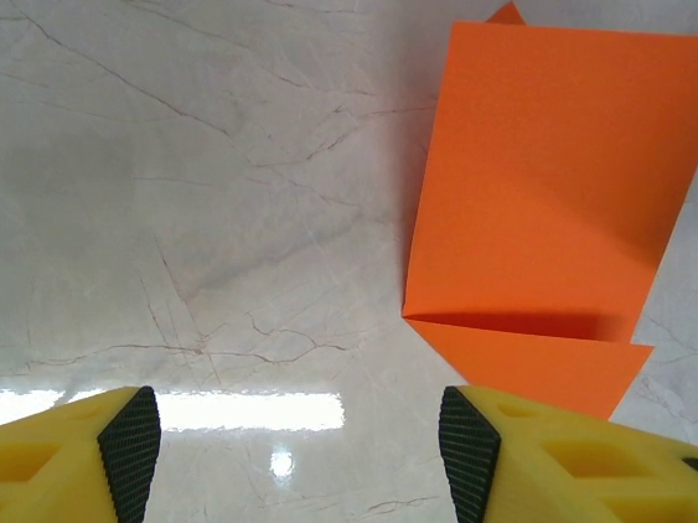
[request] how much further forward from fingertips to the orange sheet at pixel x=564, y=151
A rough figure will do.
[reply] 0.08 metres in the pointing direction.
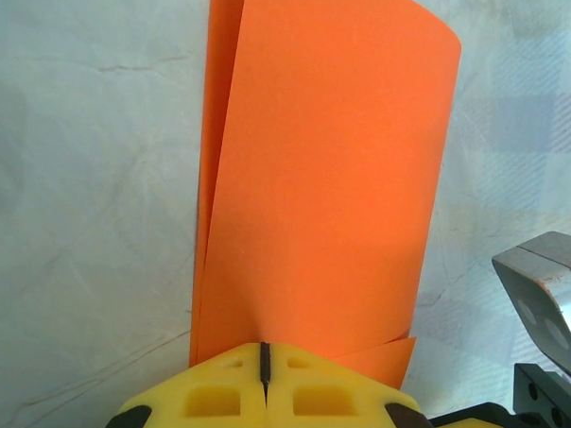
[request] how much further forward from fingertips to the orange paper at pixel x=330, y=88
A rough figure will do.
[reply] 0.03 metres in the pointing direction.
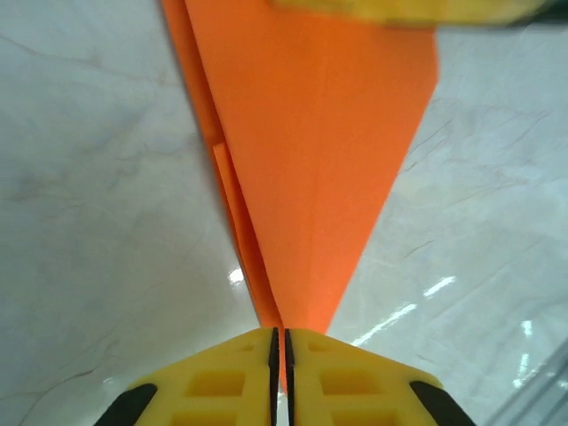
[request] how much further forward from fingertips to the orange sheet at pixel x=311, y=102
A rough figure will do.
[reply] 0.04 metres in the pointing direction.
